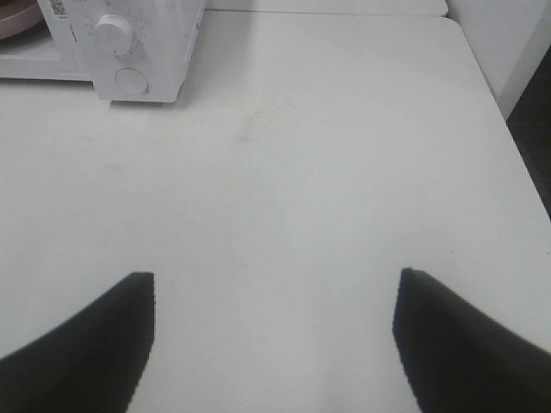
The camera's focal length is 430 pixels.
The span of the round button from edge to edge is 35 mm.
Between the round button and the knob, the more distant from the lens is the round button.
